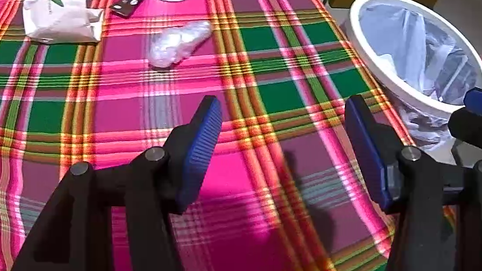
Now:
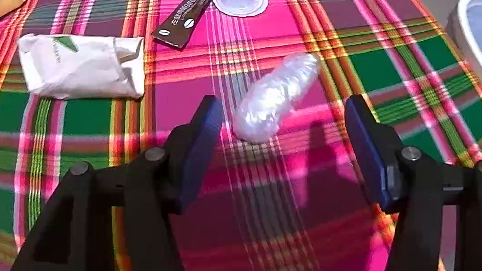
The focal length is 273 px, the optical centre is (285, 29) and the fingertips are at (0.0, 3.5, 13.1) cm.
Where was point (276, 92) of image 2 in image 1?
[174, 36]
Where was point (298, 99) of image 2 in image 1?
[191, 45]
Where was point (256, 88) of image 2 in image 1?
[163, 34]
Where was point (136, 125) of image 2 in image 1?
[91, 58]
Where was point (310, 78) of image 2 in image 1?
[202, 34]
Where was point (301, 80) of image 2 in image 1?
[193, 33]
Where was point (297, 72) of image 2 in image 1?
[192, 28]
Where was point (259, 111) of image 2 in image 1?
[162, 45]
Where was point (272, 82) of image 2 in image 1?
[173, 31]
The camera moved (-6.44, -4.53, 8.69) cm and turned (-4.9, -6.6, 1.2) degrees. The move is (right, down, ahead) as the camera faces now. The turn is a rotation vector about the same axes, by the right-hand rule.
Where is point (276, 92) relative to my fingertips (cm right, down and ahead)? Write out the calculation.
Same point in image 1: (174, 36)
Lens distortion: small
Without the rotation = (174, 36) rotated by (4.9, 6.6, -1.2) degrees = (209, 15)
Disparity in y = 15 - 92 = -77 px
Pixels from centre = 15 - 29 = -14 px
Depth = (focal length * move down - pixels from centre * move ahead) / disparity = (273 * (-4.53) - (-14) * 8.69) / (-77) = (-1236.69 - (-121.66)) / (-77) = -1115.03 / (-77) = 14.5 cm
Right of the camera = (x - centre x) * depth / focal length = (276 - 285) * 14.5 / 273 = -0.5 cm
Down from the camera = (y - centre y) * depth / focal length = (92 - 29) * 14.5 / 273 = 3.3 cm
Offset = (right, down, depth) - fingertips = (-0.5, 3.3, 14.5) - (0.0, 3.5, 13.1) = (-0.5, -0.2, 1.4) cm
Between the fingers? maybe
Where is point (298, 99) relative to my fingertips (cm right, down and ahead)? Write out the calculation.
Same point in image 1: (191, 45)
Lens distortion: small
Without the rotation = (191, 45) rotated by (4.9, 6.6, -1.2) degrees = (225, 23)
Disparity in y = 23 - 99 = -76 px
Pixels from centre = 23 - 29 = -6 px
Depth = (focal length * move down - pixels from centre * move ahead) / disparity = (273 * (-4.53) - (-6) * 8.69) / (-76) = (-1236.69 - (-52.14)) / (-76) = -1184.55 / (-76) = 15.6 cm
Right of the camera = (x - centre x) * depth / focal length = (298 - 285) * 15.6 / 273 = 0.7 cm
Down from the camera = (y - centre y) * depth / focal length = (99 - 29) * 15.6 / 273 = 4.0 cm
Offset = (right, down, depth) - fingertips = (0.7, 4.0, 15.6) - (0.0, 3.5, 13.1) = (0.7, 0.5, 2.5) cm
Between the fingers? no
